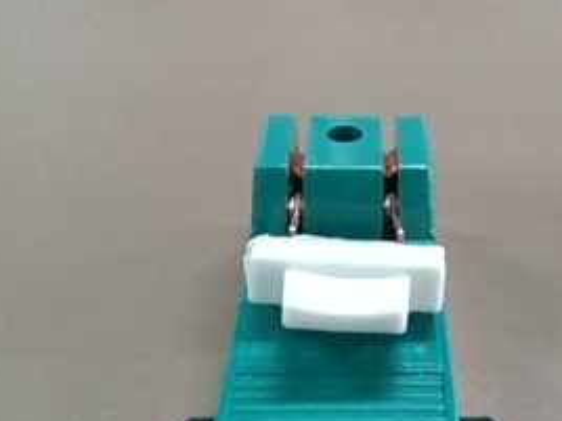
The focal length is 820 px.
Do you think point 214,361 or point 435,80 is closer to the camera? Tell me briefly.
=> I'd say point 214,361.
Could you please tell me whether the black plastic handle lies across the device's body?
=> The handle lying across the body is white, not black.
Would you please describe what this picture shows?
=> A green switch with a white handle and copper-coloured metal contacts sits on a plain brownish-grey surface.
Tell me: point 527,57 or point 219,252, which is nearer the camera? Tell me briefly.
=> Going with point 219,252.
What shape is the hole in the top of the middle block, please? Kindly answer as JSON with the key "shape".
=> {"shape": "round"}
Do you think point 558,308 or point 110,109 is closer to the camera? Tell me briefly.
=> It looks like point 558,308 is nearer.
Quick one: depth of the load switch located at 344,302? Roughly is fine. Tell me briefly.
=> Roughly 15 centimetres from the viewpoint.
